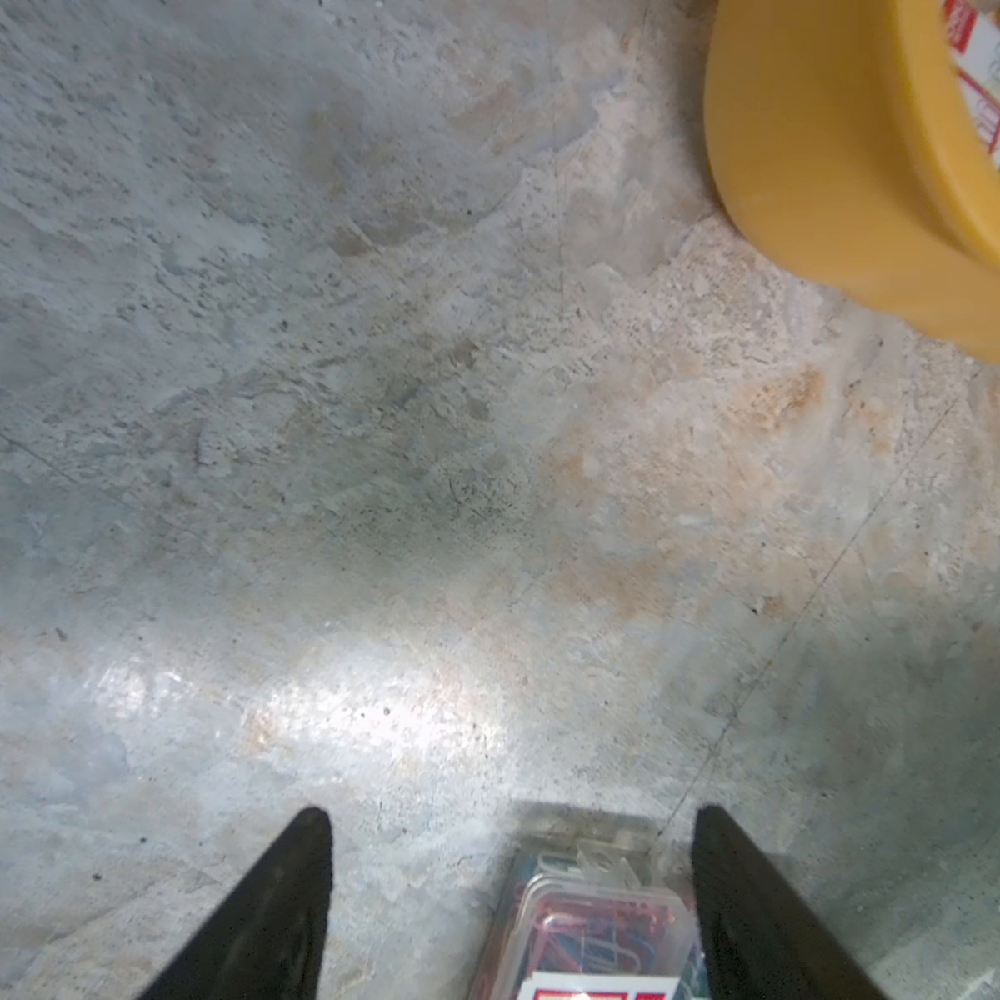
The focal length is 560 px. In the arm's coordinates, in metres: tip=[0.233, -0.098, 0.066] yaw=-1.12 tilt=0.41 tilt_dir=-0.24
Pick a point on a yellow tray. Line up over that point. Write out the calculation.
Yellow tray: pixel (862, 185)
Spot straight below the gripper: (451, 676)
Gap right in the image ≈ 0.064 m
Gap up in the image ≈ 0.101 m
Image right, in the arm's axes = (cos(yaw), sin(yaw)) = (cos(-1.12), sin(-1.12)) = (0.436, -0.900)
Image up, in the arm's axes = (-sin(yaw), cos(yaw)) = (0.900, 0.436)
Move = gap right × image right + gap up × image up = 0.064 × (0.436, -0.900) + 0.101 × (0.900, 0.436) = (0.119, -0.014) m
Target = tip + move = (0.233, -0.098) + (0.119, -0.014) = (0.352, -0.112) m
Distance to move = √(0.119² + (-0.014)²) = 0.120 m
Lined up to begin with (within 0.02 m)? 0.120 ≥ 0.02, so no
